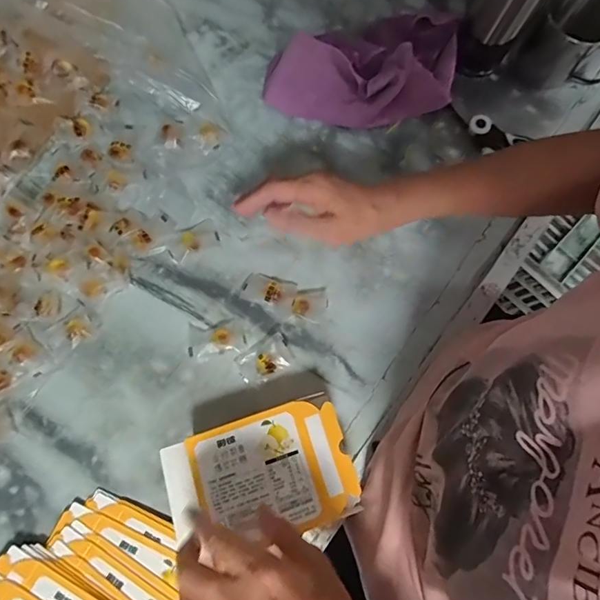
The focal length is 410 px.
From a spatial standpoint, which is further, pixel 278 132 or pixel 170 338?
pixel 278 132

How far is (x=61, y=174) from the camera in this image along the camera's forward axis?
1.467ft

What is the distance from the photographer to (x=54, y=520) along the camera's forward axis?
401mm

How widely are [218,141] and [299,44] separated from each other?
15.2 centimetres

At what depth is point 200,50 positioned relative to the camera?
1.639 feet

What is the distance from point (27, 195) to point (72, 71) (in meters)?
0.155

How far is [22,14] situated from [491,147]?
0.530m

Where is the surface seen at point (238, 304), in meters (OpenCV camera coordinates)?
(-0.065, 0.004, 0.443)

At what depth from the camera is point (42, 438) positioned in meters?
0.409

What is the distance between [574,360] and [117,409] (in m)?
0.392

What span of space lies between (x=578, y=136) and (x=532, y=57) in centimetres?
21.5

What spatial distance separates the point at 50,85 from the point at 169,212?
20.5 centimetres

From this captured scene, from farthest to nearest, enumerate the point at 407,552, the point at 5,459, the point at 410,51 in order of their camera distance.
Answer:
the point at 410,51 > the point at 5,459 > the point at 407,552

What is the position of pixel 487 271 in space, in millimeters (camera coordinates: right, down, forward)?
(209, -32, 462)

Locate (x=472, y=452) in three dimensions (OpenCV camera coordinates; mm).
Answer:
(117, 103, 287)

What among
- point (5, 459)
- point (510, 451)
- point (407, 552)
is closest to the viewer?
point (510, 451)

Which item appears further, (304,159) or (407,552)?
(304,159)

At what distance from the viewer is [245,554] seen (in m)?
0.290

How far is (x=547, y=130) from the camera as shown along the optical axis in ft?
1.608

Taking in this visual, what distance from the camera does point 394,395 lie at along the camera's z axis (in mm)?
430

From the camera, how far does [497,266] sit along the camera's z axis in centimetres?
46.2

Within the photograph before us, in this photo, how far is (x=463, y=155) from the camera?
1.580 feet

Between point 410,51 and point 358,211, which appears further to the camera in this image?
point 410,51
